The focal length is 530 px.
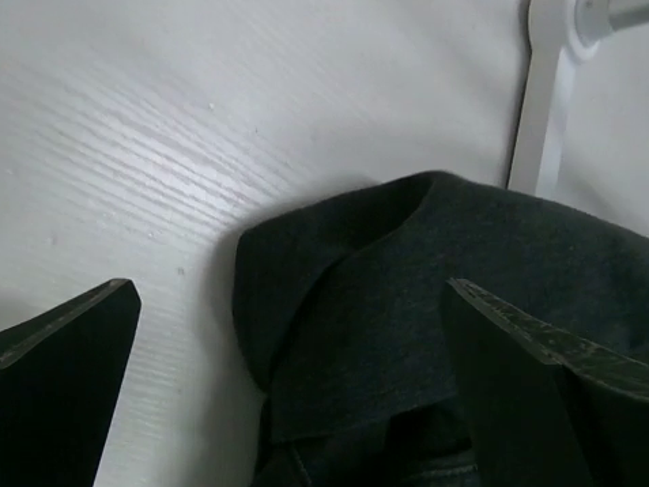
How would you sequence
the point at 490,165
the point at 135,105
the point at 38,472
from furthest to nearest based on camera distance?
the point at 490,165
the point at 135,105
the point at 38,472

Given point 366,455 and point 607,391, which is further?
point 366,455

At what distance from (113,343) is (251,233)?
0.094 m

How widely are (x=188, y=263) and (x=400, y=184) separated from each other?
9.4 cm

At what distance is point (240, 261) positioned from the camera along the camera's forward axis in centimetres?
21.6

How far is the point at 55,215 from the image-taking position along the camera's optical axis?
0.581ft

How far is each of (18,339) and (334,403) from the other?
4.81 inches

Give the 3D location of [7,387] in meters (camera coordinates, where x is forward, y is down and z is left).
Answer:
(0.084, 0.023, 0.051)

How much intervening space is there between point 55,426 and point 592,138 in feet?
1.459

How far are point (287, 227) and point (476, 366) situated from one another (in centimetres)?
11.2

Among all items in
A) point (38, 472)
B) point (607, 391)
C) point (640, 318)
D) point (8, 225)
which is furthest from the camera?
point (640, 318)

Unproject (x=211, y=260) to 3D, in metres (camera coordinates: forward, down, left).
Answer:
(0.215, 0.007, 0.046)

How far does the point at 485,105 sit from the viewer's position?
33.7 centimetres

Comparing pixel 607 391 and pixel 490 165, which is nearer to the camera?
pixel 607 391

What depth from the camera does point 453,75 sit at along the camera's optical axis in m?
0.316

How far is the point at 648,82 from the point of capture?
51.0 cm

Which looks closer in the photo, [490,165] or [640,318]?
[640,318]

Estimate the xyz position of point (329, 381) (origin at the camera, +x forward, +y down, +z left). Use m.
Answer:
(0.197, 0.051, -0.002)

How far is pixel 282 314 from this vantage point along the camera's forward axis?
0.206 meters

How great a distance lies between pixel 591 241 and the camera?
0.250m

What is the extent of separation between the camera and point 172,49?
20.3 centimetres

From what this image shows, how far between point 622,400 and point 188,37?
19.6 centimetres

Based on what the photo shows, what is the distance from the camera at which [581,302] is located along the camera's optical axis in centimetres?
24.7
